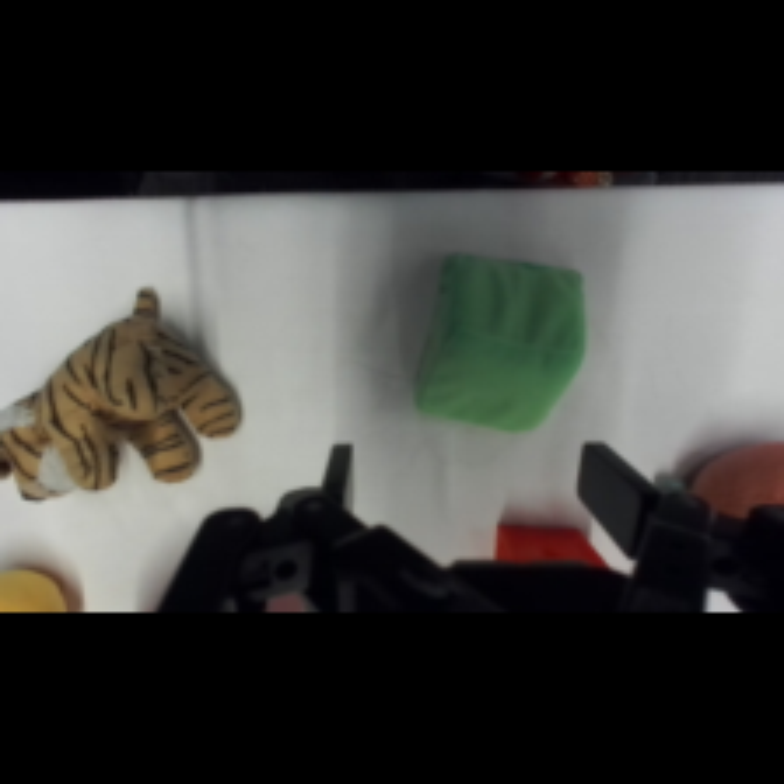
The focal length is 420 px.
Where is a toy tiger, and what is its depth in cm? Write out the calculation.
Location: (120, 411)
Edge pixels: (30, 500), (196, 355)
Size in pixels = sqrt((196 - 30)**2 + (500 - 355)**2) = 220 px
True size ~ 12.1 cm
Depth = focal length * true size / size in pixels = 420 * 12.1 / 220 = 23.1 cm
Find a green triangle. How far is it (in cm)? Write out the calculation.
Location: (502, 341)
Edge pixels: (488, 423), (519, 265)
Size in pixels = sqrt((519 - 488)**2 + (423 - 265)**2) = 161 px
True size ~ 9.1 cm
Depth = focal length * true size / size in pixels = 420 * 9.1 / 161 = 23.7 cm
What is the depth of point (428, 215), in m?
0.248
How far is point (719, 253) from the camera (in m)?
0.248
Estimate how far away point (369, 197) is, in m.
0.247
